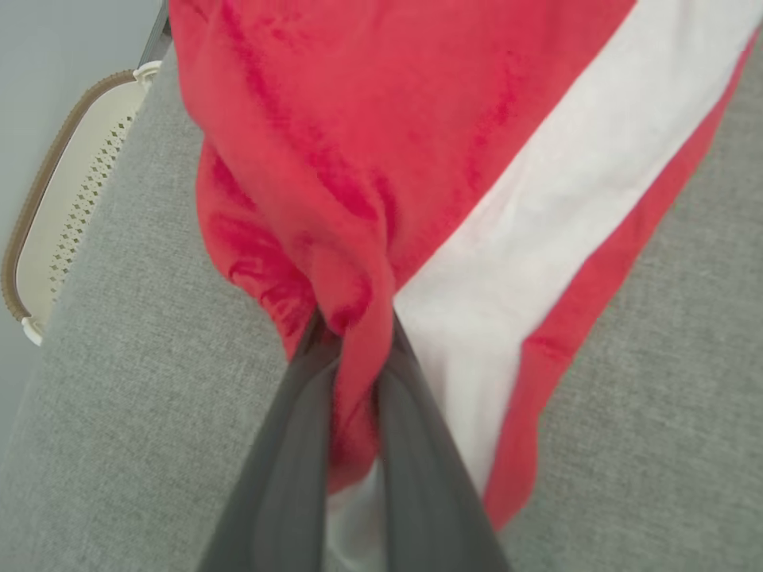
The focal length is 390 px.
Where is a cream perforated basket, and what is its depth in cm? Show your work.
Pixel: (64, 183)
Endpoints: (13, 316), (119, 71)
Size in the image = sqrt((119 - 13)^2 + (316 - 71)^2) = 267 px
Real size: about 29.6 cm
Distance = focal length * real size / size in the image = 390 * 29.6 / 267 = 43.2 cm
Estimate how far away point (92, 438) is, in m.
0.14
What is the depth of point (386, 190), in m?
0.12
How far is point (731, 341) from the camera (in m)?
0.10
